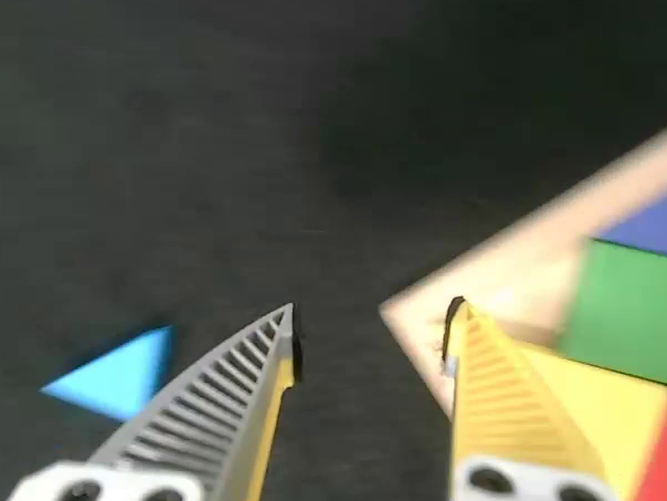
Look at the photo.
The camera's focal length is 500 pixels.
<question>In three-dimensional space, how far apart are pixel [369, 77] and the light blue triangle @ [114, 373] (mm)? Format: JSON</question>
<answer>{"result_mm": 126}</answer>
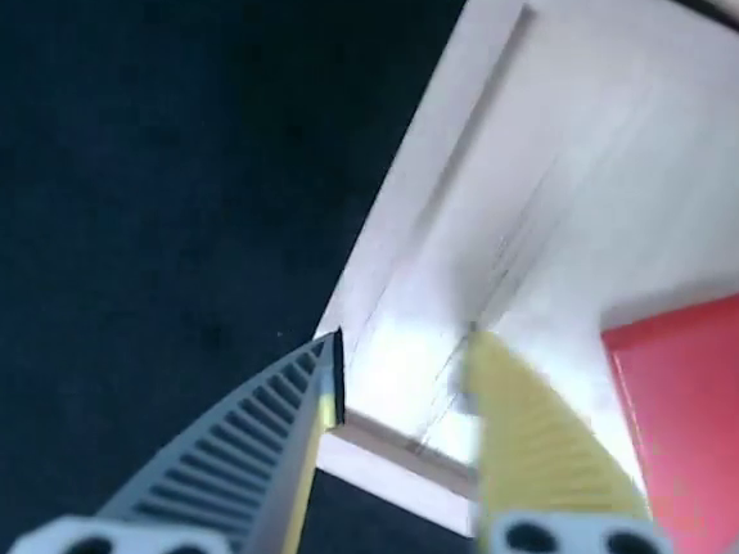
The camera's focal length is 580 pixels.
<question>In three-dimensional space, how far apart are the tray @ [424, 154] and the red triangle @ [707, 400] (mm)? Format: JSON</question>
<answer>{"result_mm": 80}</answer>
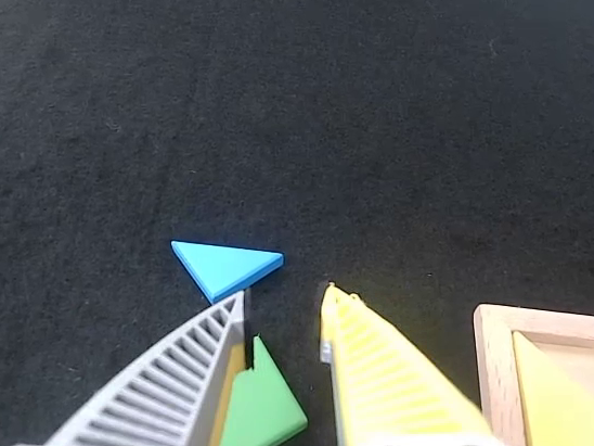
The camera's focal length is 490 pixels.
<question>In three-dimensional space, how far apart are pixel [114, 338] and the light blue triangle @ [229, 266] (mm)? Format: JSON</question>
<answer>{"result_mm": 45}</answer>
